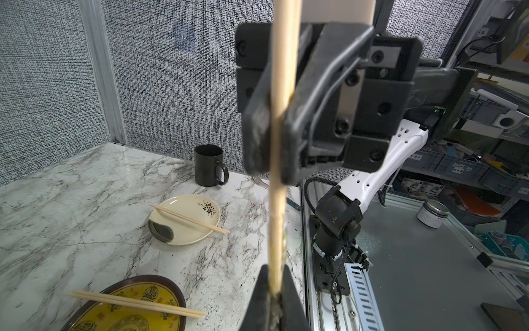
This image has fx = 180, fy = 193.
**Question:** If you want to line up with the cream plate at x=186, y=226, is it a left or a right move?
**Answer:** Left.

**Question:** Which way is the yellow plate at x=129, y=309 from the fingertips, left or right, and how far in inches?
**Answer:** 8.2 inches left.

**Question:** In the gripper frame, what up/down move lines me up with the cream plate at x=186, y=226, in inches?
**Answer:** 8.0 inches down.

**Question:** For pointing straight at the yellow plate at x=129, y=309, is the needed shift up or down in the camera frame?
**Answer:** Down.

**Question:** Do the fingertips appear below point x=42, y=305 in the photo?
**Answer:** No.

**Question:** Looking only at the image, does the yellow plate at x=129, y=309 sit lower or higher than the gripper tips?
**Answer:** Lower.

